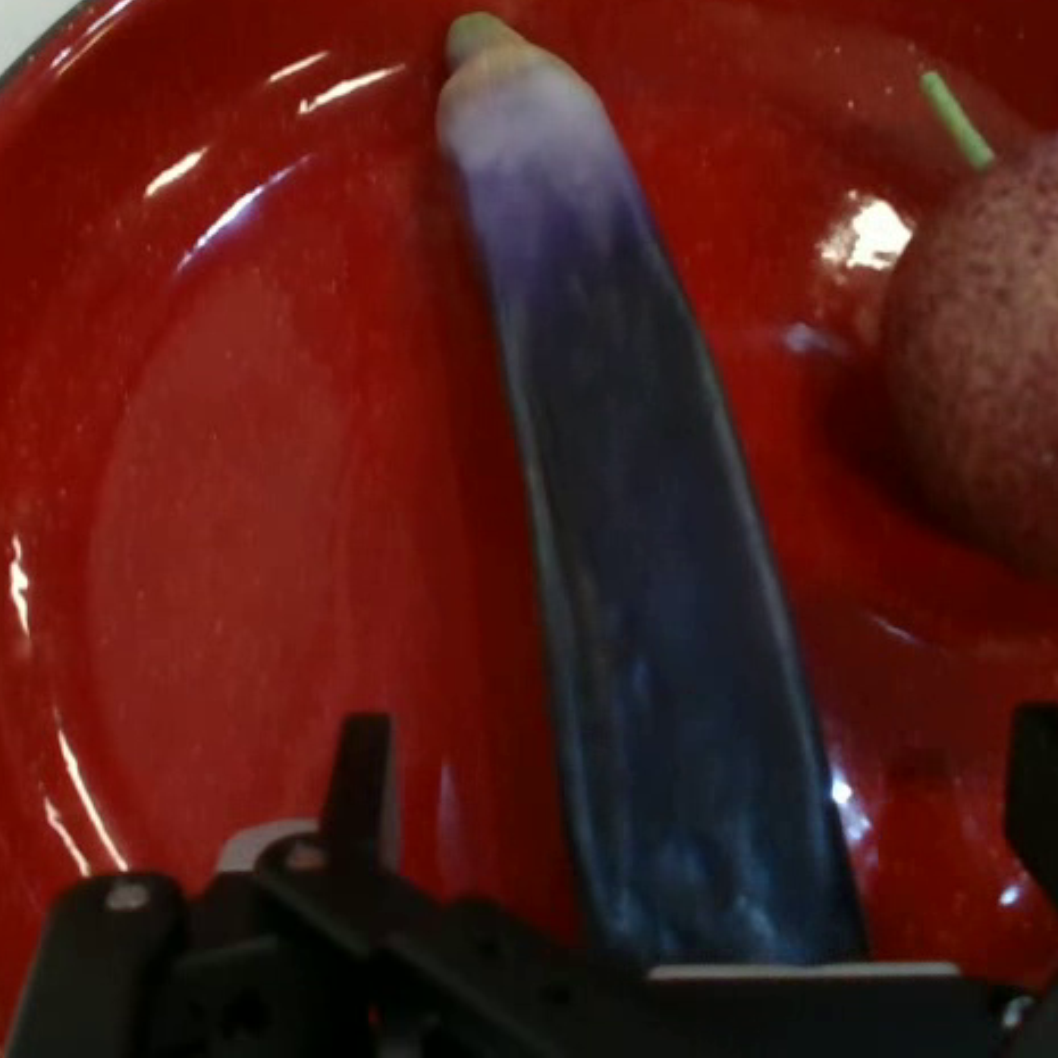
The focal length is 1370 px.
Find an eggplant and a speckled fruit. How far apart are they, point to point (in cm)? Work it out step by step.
Eggplant: at (647, 558), depth ≈ 19.4 cm
Speckled fruit: at (1045, 351), depth ≈ 18.3 cm
Difference across the image ≈ 5.8 cm
Depth difference = 19.4 − 18.3 = 1.1 cm
Distance = √(difference across the image² + depth difference²) = √(5.8² + 1.1²) = 5.9 cm
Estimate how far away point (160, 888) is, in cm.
12.3
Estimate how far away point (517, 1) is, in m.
0.253
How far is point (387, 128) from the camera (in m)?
0.260
